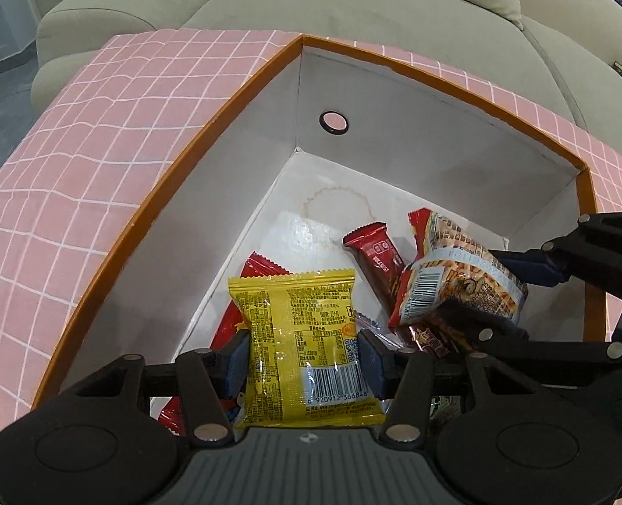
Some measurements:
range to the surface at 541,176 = 7.1 inches
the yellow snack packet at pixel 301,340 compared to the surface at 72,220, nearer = the yellow snack packet at pixel 301,340
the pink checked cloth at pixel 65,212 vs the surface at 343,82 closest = the surface at 343,82
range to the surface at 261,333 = 5.4 inches
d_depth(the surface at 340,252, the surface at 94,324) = 5.2 inches
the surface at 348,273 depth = 6.1 inches
